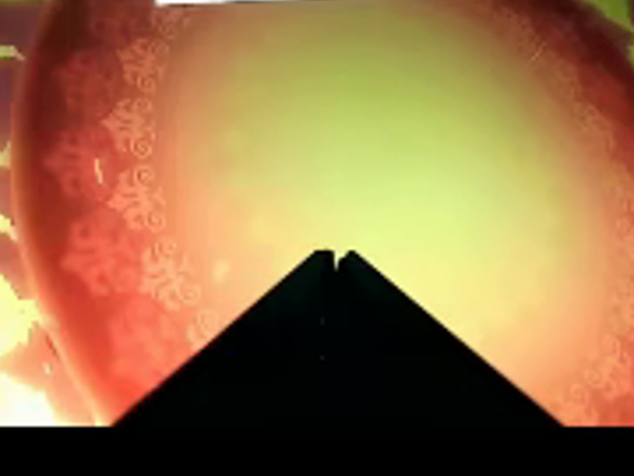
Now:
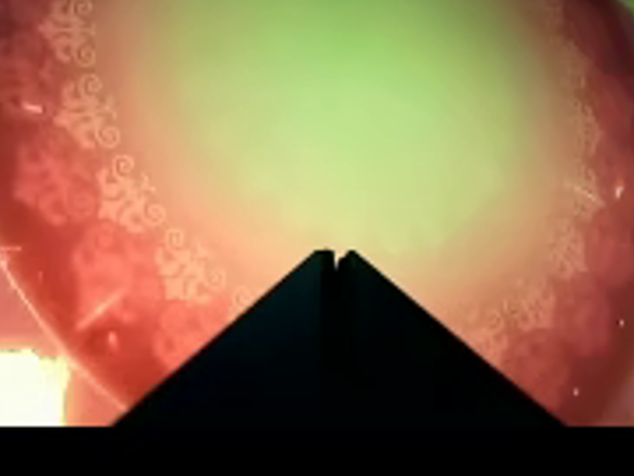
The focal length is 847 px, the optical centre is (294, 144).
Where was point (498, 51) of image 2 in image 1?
[542, 149]
